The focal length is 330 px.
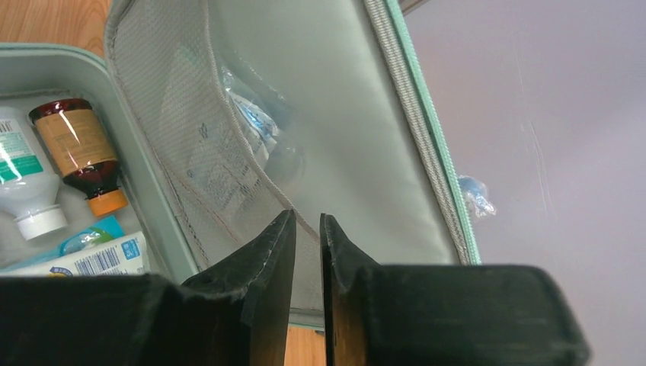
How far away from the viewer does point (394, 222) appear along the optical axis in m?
0.16

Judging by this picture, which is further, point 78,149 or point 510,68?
point 510,68

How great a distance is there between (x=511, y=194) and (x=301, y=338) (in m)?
0.39

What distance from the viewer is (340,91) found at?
145 mm

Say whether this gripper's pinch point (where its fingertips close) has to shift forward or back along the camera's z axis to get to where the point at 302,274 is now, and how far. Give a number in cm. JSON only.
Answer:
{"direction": "forward", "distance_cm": 4.7}

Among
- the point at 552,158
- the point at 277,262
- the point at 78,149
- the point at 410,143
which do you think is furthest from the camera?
the point at 552,158

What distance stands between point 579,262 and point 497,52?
35.4cm

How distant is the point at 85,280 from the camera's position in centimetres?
3.3

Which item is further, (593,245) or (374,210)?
(593,245)

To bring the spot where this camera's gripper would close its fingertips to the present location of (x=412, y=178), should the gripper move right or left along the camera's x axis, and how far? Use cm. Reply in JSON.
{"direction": "right", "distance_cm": 4.7}

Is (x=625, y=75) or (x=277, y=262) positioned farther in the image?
(x=625, y=75)

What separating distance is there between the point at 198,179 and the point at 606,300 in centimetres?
52.5

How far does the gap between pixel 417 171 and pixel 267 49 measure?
3.60 inches

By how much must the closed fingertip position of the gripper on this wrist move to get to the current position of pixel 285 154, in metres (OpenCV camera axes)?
(-0.012, -0.032, 0.023)

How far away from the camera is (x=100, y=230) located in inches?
11.19

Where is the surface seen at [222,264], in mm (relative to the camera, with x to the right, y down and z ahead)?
(-26, 22, 87)

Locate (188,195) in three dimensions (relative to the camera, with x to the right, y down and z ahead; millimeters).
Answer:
(-101, 11, 250)

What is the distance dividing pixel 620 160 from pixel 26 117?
0.65m

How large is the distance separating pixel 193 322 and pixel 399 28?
0.13 metres

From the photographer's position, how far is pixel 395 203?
155 millimetres

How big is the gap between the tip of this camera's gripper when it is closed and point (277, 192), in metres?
0.03

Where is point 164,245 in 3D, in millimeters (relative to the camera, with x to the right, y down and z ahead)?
(-141, 58, 296)

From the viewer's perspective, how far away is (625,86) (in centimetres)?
42.9

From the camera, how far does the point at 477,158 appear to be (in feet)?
1.85

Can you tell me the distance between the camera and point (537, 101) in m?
0.50

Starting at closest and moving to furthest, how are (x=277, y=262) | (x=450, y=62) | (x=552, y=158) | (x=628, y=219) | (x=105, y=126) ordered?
(x=277, y=262)
(x=105, y=126)
(x=628, y=219)
(x=552, y=158)
(x=450, y=62)

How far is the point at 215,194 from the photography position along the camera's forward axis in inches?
8.74
